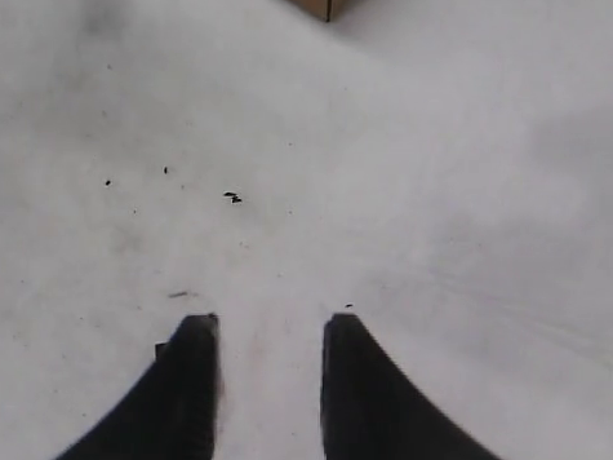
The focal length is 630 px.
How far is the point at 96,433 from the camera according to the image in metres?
0.078

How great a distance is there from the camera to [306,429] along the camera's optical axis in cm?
29.0

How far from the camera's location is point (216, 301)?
29.9 centimetres

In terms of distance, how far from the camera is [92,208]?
30.6 centimetres

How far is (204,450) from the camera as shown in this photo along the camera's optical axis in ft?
0.323

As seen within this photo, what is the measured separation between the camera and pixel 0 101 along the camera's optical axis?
31.5 cm

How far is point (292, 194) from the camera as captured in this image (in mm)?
309

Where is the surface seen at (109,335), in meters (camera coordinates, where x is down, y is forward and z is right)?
(0.049, 0.296, -0.092)

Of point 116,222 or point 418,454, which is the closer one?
point 418,454

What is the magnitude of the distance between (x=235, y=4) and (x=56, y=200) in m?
0.137

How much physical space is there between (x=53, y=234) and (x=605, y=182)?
267 millimetres

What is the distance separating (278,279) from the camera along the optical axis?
11.87 inches

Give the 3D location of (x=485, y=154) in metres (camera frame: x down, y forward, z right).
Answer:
(-0.037, 0.314, 0.087)

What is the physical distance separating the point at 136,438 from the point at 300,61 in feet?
0.885

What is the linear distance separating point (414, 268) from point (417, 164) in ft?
0.166

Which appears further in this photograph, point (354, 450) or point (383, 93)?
point (383, 93)

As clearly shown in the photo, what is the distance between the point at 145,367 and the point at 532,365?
17.5cm

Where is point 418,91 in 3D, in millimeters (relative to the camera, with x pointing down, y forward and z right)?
(-70, 320, 57)

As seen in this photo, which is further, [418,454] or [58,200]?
[58,200]

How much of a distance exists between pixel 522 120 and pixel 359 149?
0.266 ft

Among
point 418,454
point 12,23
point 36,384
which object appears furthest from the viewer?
point 12,23

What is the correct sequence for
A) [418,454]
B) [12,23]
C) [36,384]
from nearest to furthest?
[418,454]
[36,384]
[12,23]

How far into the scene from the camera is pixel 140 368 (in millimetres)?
293
